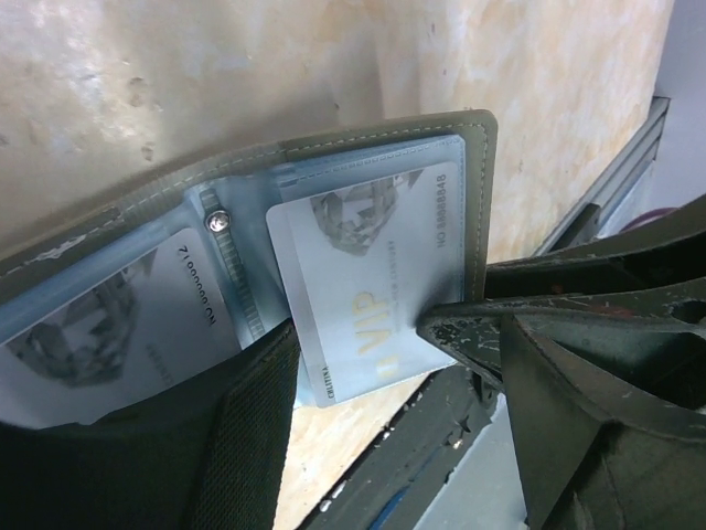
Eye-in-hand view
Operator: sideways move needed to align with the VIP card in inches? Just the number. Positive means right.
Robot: -0.5
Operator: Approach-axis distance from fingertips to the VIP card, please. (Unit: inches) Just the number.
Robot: 0.3
